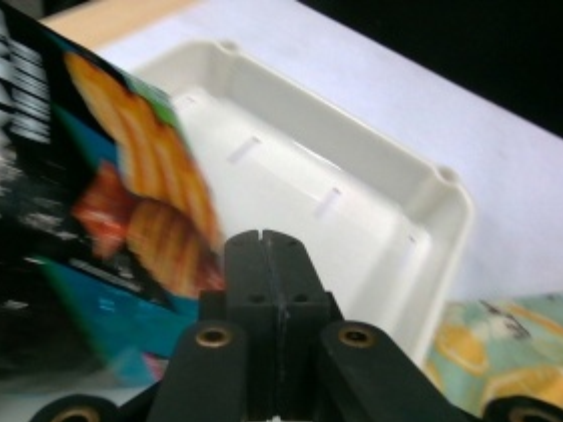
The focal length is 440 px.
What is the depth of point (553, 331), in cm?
18.3
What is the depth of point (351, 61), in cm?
38.9
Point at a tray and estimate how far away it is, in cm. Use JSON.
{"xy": [353, 189], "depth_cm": 28.3}
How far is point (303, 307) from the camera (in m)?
0.075
